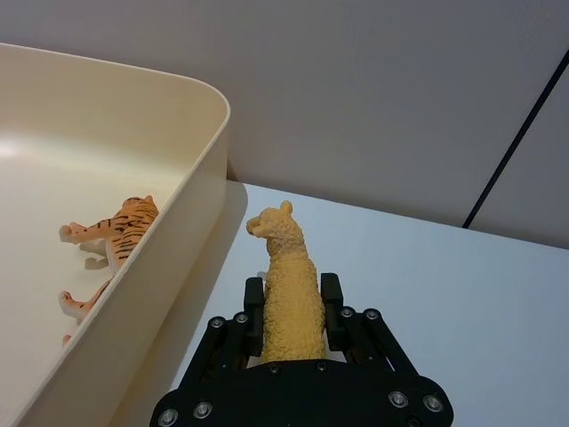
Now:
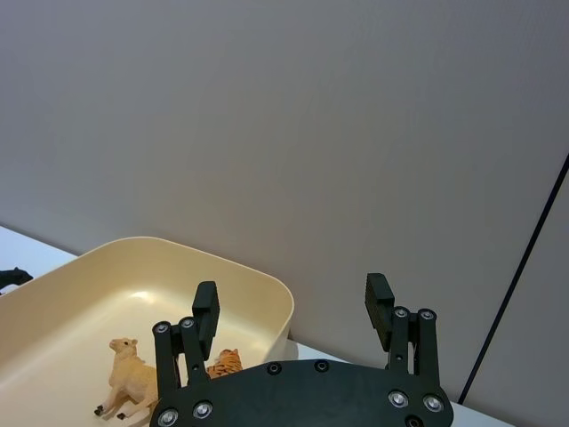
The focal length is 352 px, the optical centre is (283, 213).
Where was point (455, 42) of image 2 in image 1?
out of view
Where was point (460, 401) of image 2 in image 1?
[466, 224]
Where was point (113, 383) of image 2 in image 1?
out of view
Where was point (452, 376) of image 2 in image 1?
[459, 193]
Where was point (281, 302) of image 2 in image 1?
[210, 116]
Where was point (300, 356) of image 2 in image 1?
[250, 199]
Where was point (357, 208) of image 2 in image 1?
out of view
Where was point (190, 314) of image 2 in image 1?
[76, 164]
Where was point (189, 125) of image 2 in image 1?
out of view
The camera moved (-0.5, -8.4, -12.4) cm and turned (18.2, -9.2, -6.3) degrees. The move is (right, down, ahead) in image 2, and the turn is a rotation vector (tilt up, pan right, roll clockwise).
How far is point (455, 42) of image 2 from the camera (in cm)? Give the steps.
Same point in image 1: out of view, so can't triangulate
Depth by eye ≈ 23.2 cm
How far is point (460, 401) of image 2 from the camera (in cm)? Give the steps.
Same point in image 1: (466, 224)
Lens distortion: small
Without the rotation = (466, 224) rotated by (-18.2, 9.2, 6.3) degrees = (554, 377)
Disparity in x = 554 − 460 = 94 px
Pixels from centre = 554 − 283 = 271 px
Depth = (focal length × move right − pixels from centre × move ahead) / disparity = (352 × (-0.5) − 271 × (-12.4)) / 94 = (-176 − (-3360.4)) / 94 = 3184.4 / 94 = 33.9 cm
